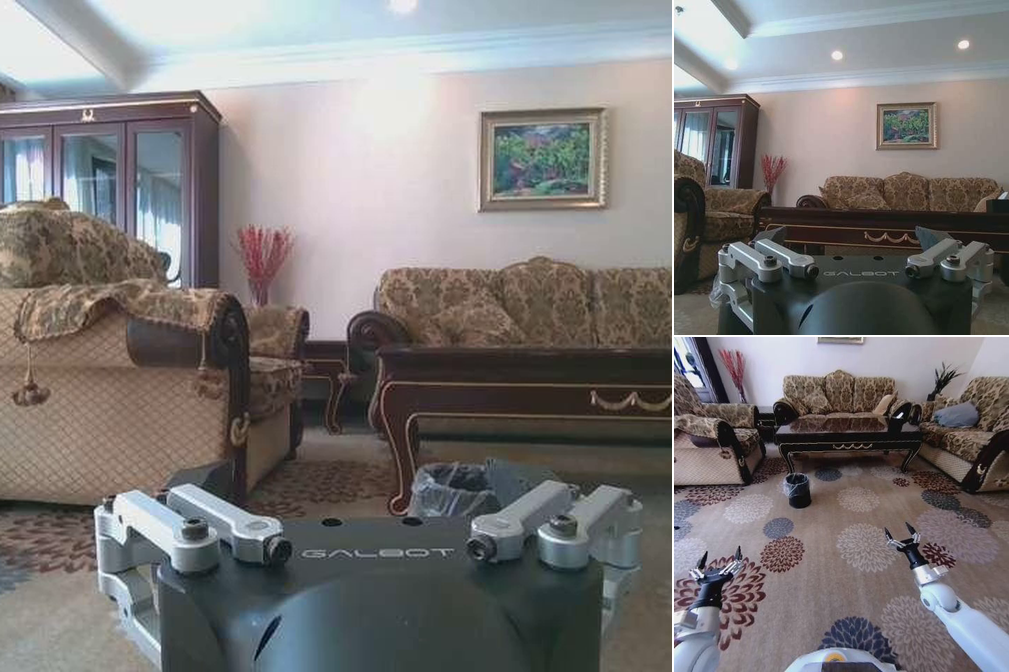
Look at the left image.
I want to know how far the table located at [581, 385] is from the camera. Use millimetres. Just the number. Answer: 1584
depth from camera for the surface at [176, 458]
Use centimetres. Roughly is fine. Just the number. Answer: 152
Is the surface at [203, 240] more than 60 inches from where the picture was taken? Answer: yes
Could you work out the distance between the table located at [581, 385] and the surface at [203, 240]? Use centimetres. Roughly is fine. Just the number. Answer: 268
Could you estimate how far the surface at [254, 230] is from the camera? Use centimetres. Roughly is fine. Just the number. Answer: 360
